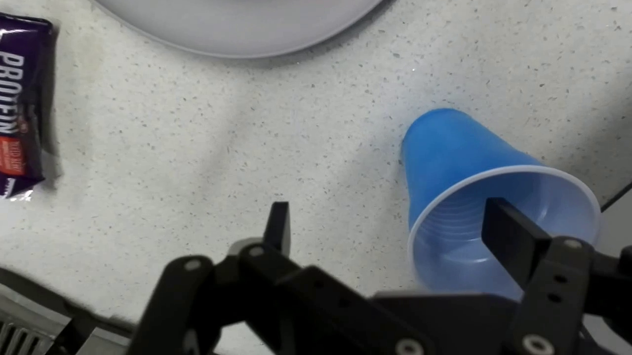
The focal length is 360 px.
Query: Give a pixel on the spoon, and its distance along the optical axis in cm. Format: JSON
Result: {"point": null, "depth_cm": null}
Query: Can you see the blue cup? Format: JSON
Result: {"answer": true}
